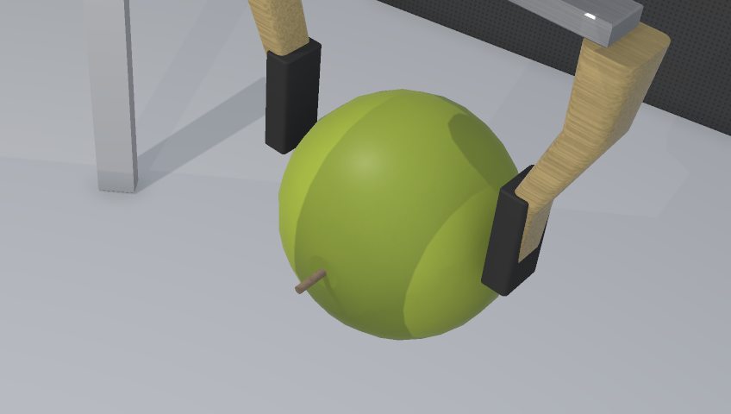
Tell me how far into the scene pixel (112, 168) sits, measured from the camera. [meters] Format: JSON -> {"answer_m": 1.87}
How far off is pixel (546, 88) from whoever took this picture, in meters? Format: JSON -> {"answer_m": 2.30}
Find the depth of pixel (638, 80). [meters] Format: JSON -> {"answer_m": 0.24}
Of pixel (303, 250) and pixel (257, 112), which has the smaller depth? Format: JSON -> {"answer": "pixel (303, 250)"}
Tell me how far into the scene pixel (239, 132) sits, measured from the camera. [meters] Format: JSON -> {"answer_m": 2.08}
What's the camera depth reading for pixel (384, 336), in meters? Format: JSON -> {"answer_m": 0.32}
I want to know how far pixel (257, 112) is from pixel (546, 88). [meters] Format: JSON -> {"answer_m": 0.62}
